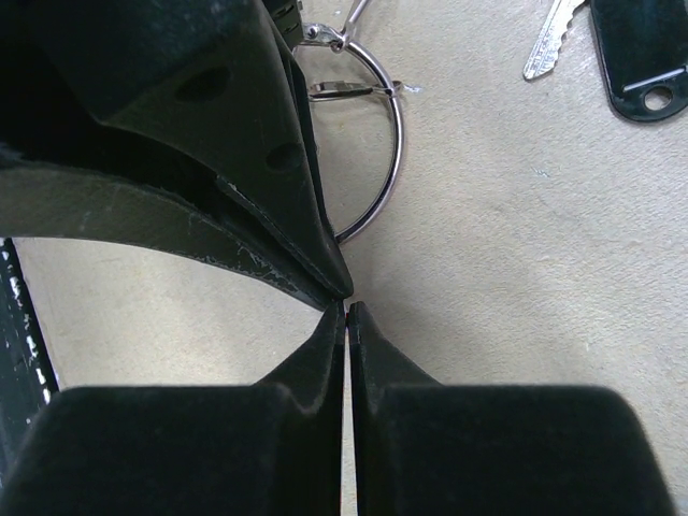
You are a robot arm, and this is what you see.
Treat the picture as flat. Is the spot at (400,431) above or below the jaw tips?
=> Below.
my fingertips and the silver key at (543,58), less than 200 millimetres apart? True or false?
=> True.
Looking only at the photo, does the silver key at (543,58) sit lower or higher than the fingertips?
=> Higher.
